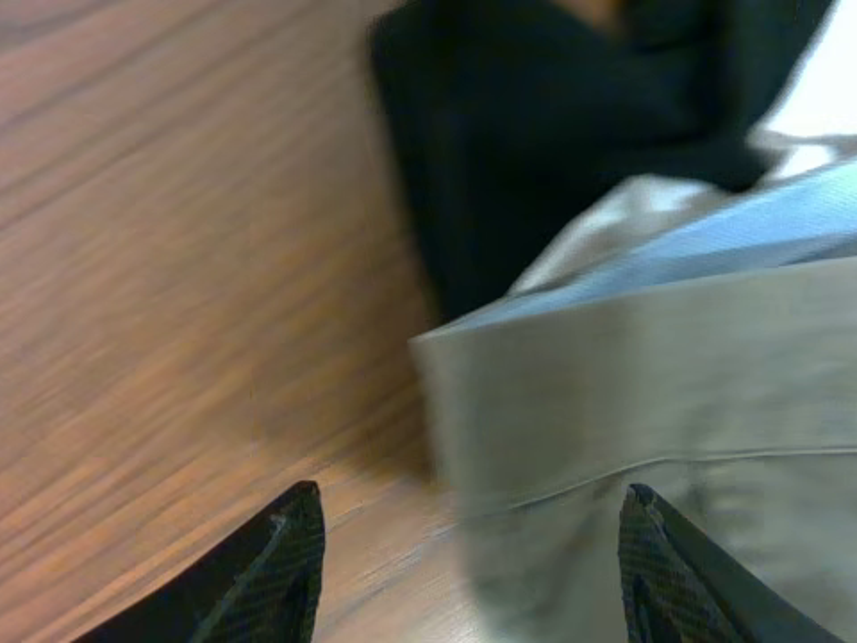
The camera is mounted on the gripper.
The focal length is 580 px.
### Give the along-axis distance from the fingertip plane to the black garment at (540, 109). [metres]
0.087 m from the fingertips.

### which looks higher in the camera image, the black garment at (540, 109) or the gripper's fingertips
The black garment at (540, 109) is higher in the camera image.

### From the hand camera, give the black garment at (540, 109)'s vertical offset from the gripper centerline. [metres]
Go 0.058 m up.

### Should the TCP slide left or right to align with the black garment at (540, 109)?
Going by the photo, right.

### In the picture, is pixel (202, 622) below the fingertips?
Yes.

